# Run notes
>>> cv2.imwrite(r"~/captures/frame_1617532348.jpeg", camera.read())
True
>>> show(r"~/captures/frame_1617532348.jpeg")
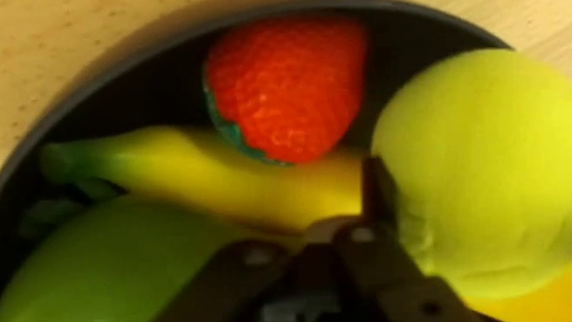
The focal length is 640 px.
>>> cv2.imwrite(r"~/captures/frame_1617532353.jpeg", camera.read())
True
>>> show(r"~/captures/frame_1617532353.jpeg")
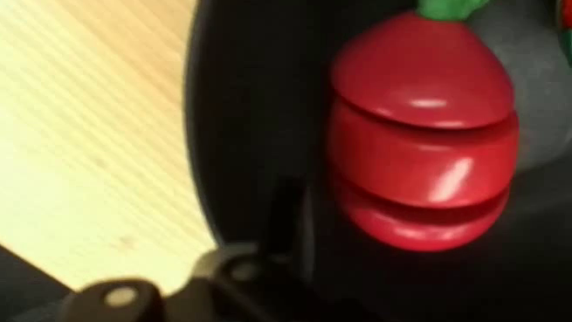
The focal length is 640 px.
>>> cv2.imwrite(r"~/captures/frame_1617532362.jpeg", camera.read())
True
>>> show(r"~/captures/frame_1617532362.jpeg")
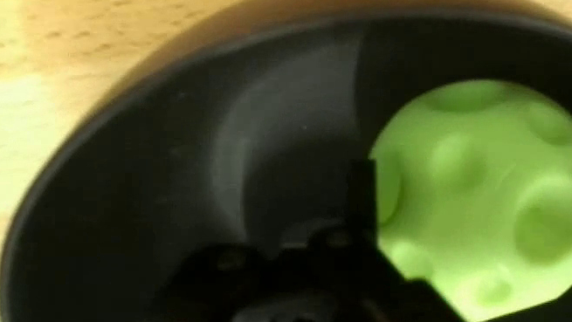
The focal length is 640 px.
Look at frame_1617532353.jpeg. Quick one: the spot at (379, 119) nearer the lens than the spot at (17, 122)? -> yes
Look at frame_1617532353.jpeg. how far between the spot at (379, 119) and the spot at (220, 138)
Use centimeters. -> about 3.9 centimetres
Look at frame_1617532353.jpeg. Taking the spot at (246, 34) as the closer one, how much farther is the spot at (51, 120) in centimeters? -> about 6.9 centimetres
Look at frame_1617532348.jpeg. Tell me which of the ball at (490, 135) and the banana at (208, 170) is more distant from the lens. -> the banana
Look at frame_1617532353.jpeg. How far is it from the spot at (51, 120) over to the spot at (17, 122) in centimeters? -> about 1.0 centimetres
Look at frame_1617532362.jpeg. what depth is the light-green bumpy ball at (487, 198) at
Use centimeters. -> about 14.5 centimetres
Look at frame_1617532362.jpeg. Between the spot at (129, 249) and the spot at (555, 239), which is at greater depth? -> the spot at (129, 249)
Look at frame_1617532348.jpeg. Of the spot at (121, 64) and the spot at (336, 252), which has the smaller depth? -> the spot at (336, 252)
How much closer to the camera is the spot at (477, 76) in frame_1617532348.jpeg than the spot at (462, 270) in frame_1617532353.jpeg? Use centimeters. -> 4.9 centimetres
